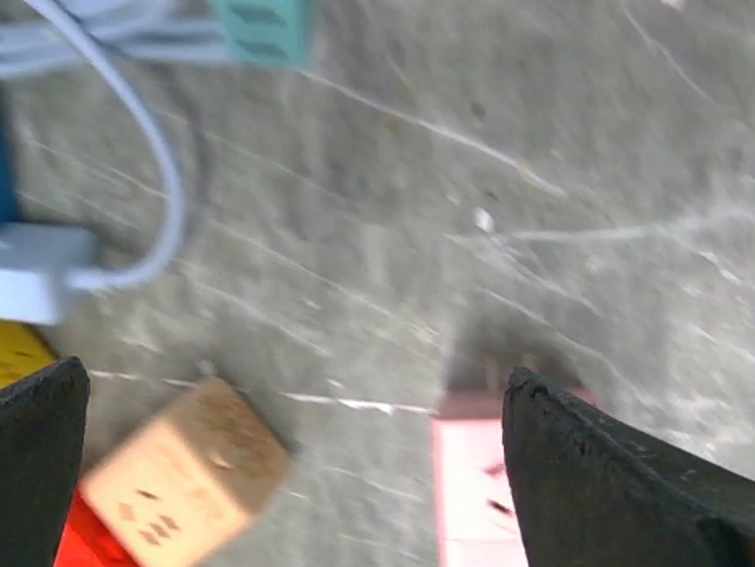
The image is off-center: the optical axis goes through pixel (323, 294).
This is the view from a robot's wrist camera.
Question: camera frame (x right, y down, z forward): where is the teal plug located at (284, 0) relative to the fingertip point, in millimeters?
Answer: (-4, -94, 31)

